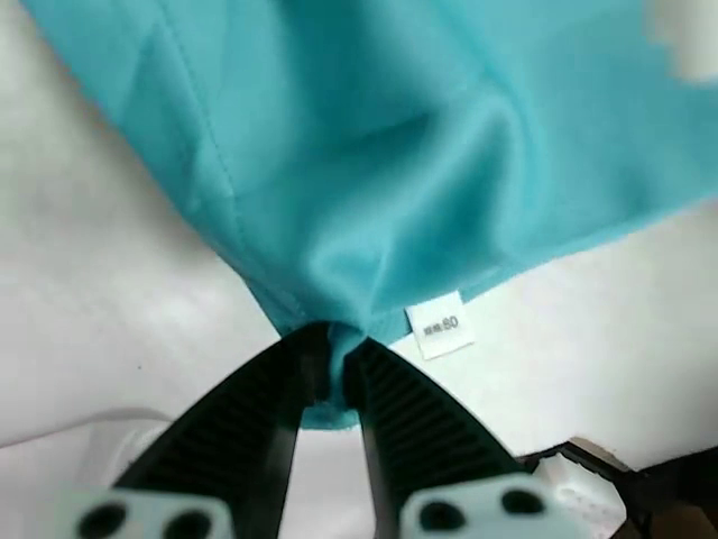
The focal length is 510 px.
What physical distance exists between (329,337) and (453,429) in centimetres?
4.4

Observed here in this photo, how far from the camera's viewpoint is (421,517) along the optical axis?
0.238 ft

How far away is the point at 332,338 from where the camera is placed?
5.07 inches

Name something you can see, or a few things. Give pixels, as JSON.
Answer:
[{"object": "small white label", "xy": [436, 326]}]

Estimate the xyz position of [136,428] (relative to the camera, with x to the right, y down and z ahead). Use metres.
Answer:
(-0.086, 0.061, 0.197)

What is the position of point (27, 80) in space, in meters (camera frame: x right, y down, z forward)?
(-0.084, -0.048, 0.129)

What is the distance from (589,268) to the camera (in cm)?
18.0

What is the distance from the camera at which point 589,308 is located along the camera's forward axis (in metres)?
0.19

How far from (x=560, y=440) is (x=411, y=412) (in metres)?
0.16

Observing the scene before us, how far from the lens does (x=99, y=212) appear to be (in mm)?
151

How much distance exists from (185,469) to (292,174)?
0.255 ft

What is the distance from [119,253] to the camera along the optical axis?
15.9cm

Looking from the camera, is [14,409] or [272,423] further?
[14,409]

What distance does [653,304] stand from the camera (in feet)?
0.63

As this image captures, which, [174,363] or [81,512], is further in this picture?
[174,363]

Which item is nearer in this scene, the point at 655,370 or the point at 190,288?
the point at 190,288

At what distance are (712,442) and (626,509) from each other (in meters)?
0.06

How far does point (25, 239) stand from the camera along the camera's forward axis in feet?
0.50
